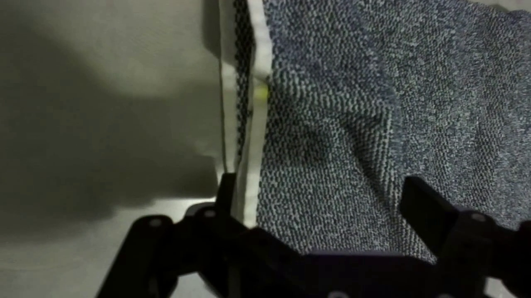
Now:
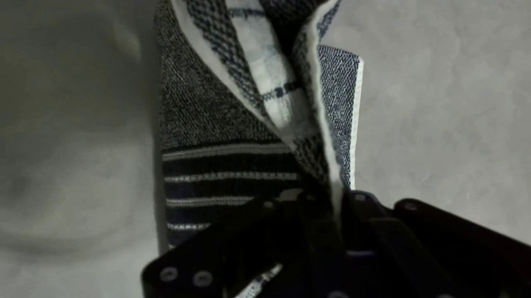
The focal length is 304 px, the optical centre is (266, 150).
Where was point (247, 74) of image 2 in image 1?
moved
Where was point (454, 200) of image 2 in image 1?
out of view
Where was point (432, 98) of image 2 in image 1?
out of view
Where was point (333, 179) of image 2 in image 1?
moved
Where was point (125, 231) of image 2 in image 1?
hidden
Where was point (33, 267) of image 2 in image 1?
out of view
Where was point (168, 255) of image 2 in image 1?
on the gripper
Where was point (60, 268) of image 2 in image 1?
out of view
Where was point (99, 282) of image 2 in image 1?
out of view
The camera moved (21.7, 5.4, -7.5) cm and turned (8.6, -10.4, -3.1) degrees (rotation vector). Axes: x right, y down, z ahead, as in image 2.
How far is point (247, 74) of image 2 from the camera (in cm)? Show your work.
Match in image 1: it moved, so can't triangulate
Estimated depth ≈ 13.2 cm
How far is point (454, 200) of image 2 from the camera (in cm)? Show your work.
Match in image 1: out of view, so can't triangulate
Estimated depth ≈ 42.7 cm
